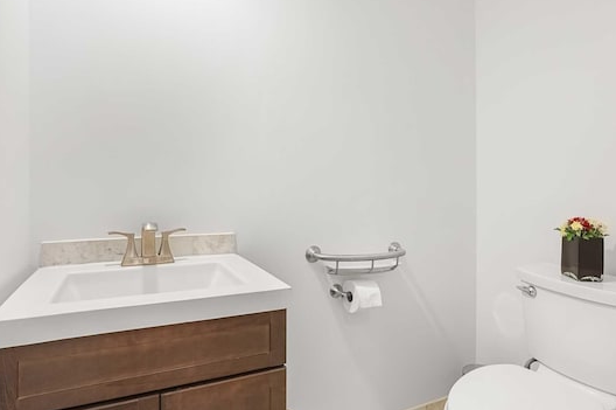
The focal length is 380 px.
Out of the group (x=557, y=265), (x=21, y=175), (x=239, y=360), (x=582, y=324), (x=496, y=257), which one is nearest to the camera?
(x=239, y=360)

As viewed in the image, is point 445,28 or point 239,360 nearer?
point 239,360

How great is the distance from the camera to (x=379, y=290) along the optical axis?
1.80 meters

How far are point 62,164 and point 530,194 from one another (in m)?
2.03

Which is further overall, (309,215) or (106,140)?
(309,215)

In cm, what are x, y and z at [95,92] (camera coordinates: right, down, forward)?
(-75, -39, 130)

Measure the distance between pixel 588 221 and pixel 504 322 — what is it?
72 cm

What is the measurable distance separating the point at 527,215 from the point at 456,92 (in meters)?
0.72

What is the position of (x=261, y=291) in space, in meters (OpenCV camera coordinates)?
(-0.12, 0.22, 0.99)

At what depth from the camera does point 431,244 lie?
2.03 metres

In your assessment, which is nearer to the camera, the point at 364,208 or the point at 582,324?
the point at 582,324

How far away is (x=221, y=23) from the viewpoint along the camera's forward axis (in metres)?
1.48

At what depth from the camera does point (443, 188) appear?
6.76ft

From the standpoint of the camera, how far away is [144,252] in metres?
1.30

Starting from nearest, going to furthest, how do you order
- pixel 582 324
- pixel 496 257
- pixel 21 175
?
pixel 21 175
pixel 582 324
pixel 496 257

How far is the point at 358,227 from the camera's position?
1.81 metres

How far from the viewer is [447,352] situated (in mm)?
2098

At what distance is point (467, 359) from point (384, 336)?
0.61 metres

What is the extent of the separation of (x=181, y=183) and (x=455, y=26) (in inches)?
66.1

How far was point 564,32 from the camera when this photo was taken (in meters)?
1.79

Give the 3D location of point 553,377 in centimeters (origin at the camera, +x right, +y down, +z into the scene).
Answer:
(91, 64, 150)

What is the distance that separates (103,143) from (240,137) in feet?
1.66

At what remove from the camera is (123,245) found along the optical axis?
52.8 inches
